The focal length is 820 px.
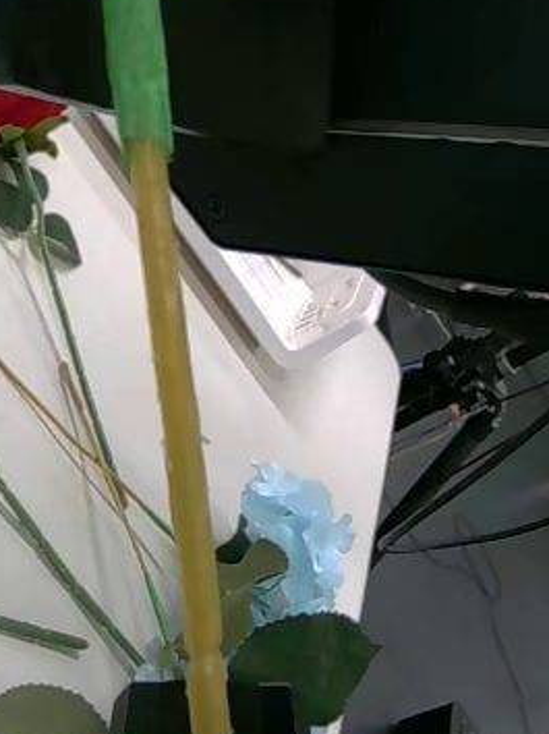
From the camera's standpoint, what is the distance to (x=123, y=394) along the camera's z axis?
1.945 ft

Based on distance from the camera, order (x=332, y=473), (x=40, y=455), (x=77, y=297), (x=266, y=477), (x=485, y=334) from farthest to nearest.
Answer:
(x=485, y=334), (x=332, y=473), (x=77, y=297), (x=266, y=477), (x=40, y=455)

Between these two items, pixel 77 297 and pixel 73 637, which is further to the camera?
pixel 77 297

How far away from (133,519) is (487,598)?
10.356 feet

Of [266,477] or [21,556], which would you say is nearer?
[21,556]

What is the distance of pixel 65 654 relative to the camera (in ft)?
1.435

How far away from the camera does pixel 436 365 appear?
52.21 inches

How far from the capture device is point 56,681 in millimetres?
425

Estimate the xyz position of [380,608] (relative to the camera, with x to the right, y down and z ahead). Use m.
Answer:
(0.318, 0.732, 2.569)

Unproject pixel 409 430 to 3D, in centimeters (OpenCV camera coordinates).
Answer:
(23.2, 10.7, 144.8)

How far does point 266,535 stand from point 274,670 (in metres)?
0.077

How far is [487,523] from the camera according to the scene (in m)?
3.939

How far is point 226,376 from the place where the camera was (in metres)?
0.741

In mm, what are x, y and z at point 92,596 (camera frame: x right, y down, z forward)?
(-105, 132, 473)

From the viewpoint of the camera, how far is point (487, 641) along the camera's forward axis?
3.183 metres

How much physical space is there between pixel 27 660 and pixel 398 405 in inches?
40.77

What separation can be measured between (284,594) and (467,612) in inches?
114.00

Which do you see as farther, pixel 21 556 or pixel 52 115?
pixel 52 115

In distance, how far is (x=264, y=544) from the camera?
0.480 m

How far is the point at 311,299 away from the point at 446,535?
2.614 meters

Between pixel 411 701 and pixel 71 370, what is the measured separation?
7.169ft

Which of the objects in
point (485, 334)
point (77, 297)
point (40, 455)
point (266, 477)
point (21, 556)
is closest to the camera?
point (21, 556)

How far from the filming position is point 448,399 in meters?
1.356
